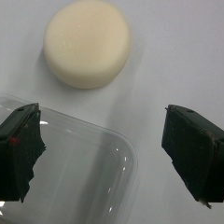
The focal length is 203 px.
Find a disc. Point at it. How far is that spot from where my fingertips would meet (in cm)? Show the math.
Where the fingertips would meet: at (101, 125), depth ≈ 11.4 cm
Disc: at (87, 43), depth ≈ 14.2 cm
Ahead = object depth − fingertip depth = 14.2 − 11.4 = 2.8 cm
Right of the fingertips ≈ -0.7 cm
Down from the fingertips ≈ -5.6 cm
Straight-line distance = √(ahead² + right² + down²) = √(2.8² + (-0.7)² + (-5.6)²) = 6.3 cm
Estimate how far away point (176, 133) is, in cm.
8.9
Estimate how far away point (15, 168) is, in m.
0.070
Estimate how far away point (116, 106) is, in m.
0.169
